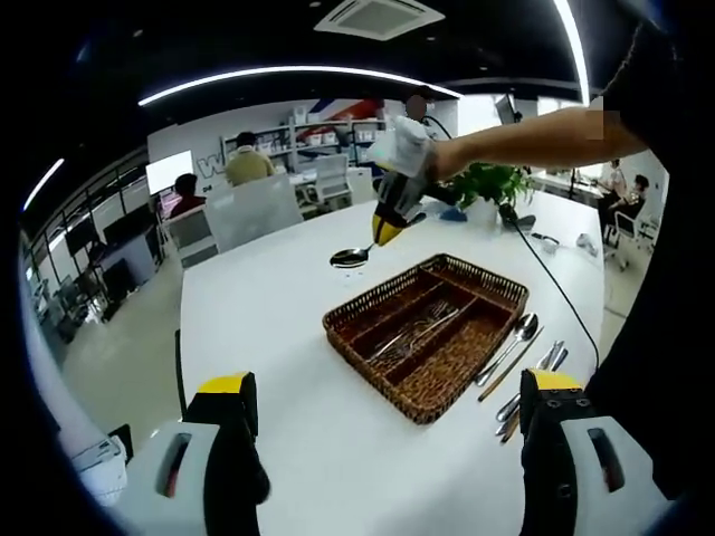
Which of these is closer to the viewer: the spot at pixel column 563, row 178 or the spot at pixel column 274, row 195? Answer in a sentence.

Depth-wise, of the spot at pixel column 563, row 178 and the spot at pixel column 274, row 195, the nearer is the spot at pixel column 274, row 195.

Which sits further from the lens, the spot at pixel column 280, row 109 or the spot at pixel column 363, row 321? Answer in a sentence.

For the spot at pixel column 363, row 321 versus the spot at pixel column 280, row 109, the deeper object is the spot at pixel column 280, row 109.

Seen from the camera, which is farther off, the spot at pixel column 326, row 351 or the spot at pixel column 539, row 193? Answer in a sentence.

Comparing the spot at pixel column 539, row 193 and the spot at pixel column 326, row 351, the more distant object is the spot at pixel column 539, row 193.

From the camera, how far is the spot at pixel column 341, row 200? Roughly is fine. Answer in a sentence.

The distance between the camera and the spot at pixel column 341, row 200 comes out to 10 feet.

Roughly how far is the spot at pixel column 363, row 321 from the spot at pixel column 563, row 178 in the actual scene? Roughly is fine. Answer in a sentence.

The vector from the spot at pixel column 363, row 321 to the spot at pixel column 563, row 178 has a length of 14 feet.

